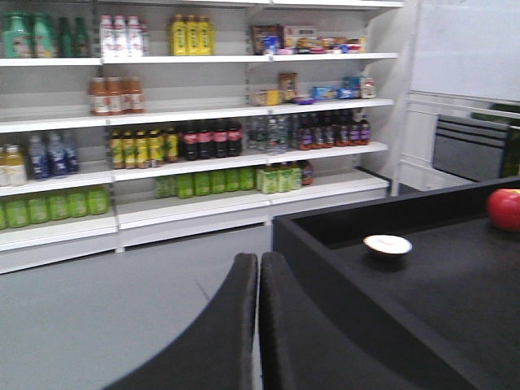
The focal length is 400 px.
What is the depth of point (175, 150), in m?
2.41
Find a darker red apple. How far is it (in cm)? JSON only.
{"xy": [504, 199], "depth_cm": 82.1}
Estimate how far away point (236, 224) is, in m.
2.49
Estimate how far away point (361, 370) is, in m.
0.06
